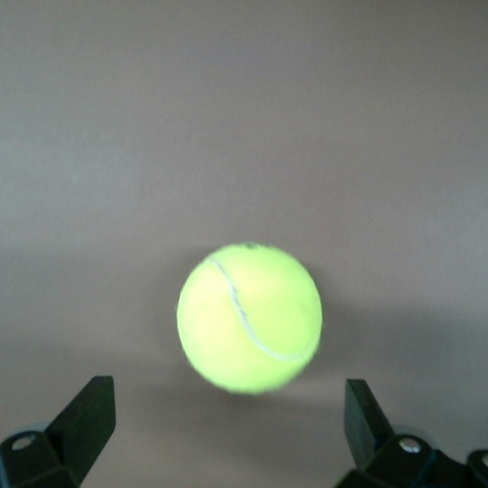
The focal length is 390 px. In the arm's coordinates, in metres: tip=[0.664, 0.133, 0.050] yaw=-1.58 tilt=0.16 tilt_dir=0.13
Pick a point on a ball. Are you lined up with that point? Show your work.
Ball: at (249, 318)
Going straight down, the gripper lands at: (234, 381)
Error right in the picture ~ 0.007 m
Error up in the picture ~ 0.028 m
Picture right, in the arm's axes = (cos(yaw), sin(yaw)) = (cos(-1.58), sin(-1.58)) = (-0.009, -1.000)
Picture up, in the arm's axes = (-sin(yaw), cos(yaw)) = (1.000, -0.009)
Move = error right * picture right + error up * picture up = 0.007 * (-0.009, -1.000) + 0.028 * (1.000, -0.009) = (0.028, -0.007) m
Goal = tip + move = (0.664, 0.133) + (0.028, -0.007) = (0.692, 0.126) m
Distance to move = sqrt(0.028**2 + (-0.007)**2) = 0.029 m
Lined up (within 0.02 m)? 0.029 >= 0.02, so no
